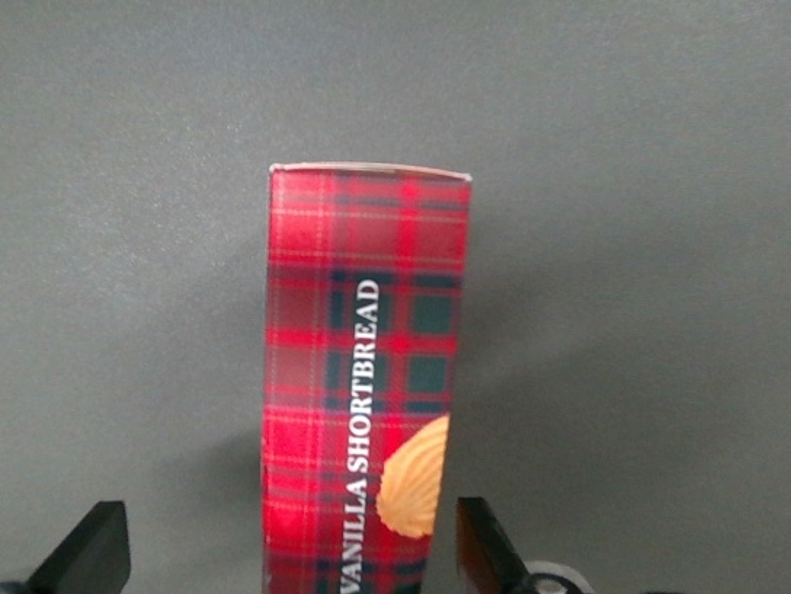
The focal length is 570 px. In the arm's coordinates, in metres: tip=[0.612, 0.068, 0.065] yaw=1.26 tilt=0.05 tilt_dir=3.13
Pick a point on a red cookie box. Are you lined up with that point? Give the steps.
Red cookie box: at (362, 344)
Going straight down, the gripper lands at: (287, 502)
Error right in the image ≈ 0.020 m
Error up in the image ≈ 0.053 m
Image right, in the arm's axes = (cos(yaw), sin(yaw)) = (cos(1.26), sin(1.26)) = (0.306, 0.952)
Image up, in the arm's axes = (-sin(yaw), cos(yaw)) = (-0.952, 0.306)
Move = error right * image right + error up * image up = 0.020 * (0.306, 0.952) + 0.053 * (-0.952, 0.306) = (-0.044, 0.035) m
Target = tip + move = (0.612, 0.068) + (-0.044, 0.035) = (0.568, 0.103) m
Length of the move = sqrt((-0.044)^2 + 0.035^2) = 0.056 m
Lined up (within 0.02 m)? 0.056 >= 0.02, so no
